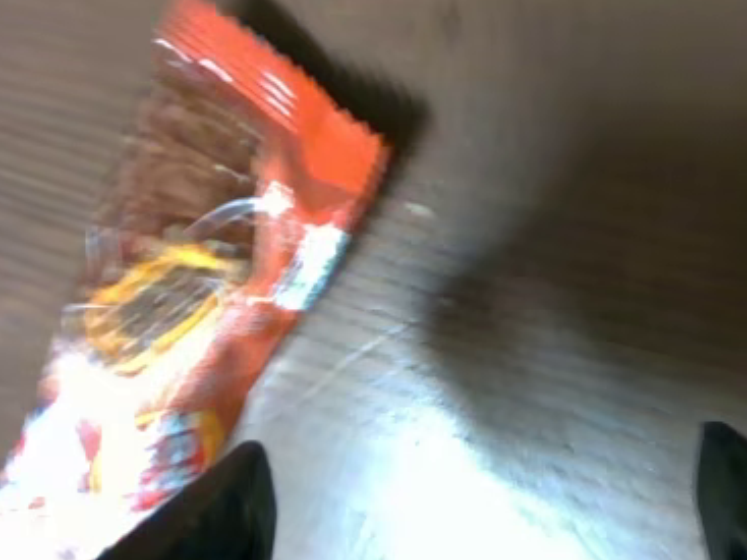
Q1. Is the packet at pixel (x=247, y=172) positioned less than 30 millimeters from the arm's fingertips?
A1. no

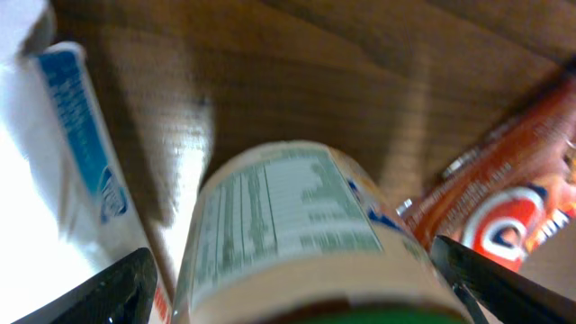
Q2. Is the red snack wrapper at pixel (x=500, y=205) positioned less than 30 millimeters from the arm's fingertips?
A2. no

